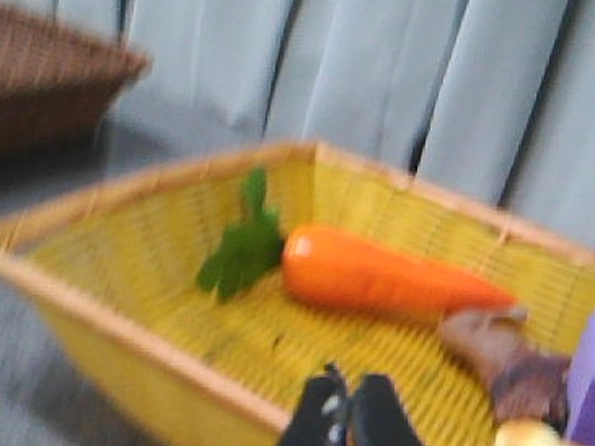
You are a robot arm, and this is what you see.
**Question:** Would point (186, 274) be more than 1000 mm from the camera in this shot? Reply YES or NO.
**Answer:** NO

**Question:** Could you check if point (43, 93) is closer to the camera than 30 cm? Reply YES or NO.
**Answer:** NO

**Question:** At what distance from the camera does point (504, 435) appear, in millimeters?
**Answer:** 345 mm or so.

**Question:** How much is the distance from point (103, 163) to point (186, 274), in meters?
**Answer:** Close to 0.21 m.

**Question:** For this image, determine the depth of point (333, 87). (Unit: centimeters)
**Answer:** Somewhere near 69 cm.

